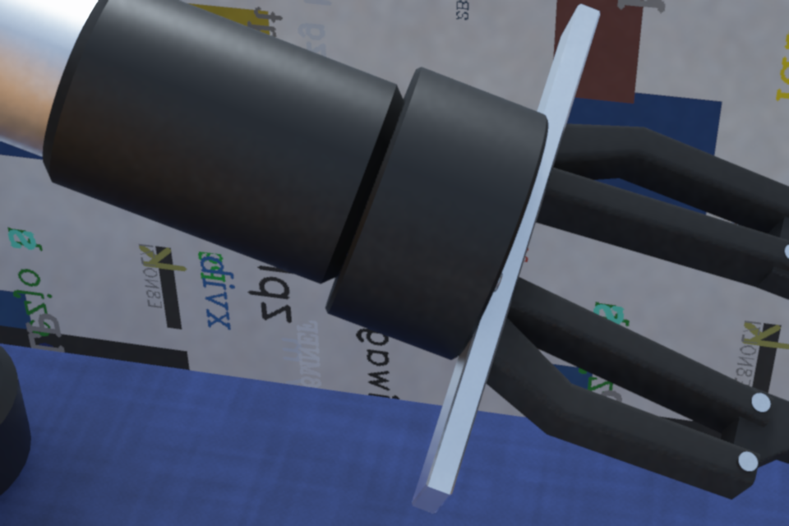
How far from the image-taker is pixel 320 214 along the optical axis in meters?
0.351

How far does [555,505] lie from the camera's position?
0.522 metres

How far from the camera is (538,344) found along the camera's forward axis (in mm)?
372

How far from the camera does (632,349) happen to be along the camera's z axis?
0.362m

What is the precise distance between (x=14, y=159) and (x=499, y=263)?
0.535 meters

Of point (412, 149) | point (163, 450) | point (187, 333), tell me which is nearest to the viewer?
point (412, 149)

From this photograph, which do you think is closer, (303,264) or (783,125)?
(303,264)

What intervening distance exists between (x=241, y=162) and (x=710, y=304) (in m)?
0.487

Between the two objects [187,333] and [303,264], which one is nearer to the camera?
[303,264]

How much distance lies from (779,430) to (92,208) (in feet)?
1.776

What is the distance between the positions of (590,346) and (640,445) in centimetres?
2.5

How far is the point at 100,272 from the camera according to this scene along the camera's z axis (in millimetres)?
870

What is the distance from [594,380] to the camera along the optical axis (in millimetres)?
845

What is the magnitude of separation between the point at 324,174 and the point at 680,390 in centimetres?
9.6

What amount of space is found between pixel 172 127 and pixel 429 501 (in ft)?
0.326

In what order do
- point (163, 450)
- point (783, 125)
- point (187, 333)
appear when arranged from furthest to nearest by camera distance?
1. point (187, 333)
2. point (783, 125)
3. point (163, 450)

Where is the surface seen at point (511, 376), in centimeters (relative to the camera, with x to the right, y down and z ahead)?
(2.6, 2.6, 35.6)

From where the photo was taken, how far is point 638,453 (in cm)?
35.9

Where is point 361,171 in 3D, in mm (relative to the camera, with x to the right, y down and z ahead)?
(-7, -20, 349)

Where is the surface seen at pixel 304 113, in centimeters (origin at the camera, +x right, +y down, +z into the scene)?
(-2.0, -3.3, 35.0)

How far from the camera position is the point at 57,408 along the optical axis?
0.559 metres

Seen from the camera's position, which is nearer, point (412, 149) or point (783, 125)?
point (412, 149)

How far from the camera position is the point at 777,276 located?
1.256 feet
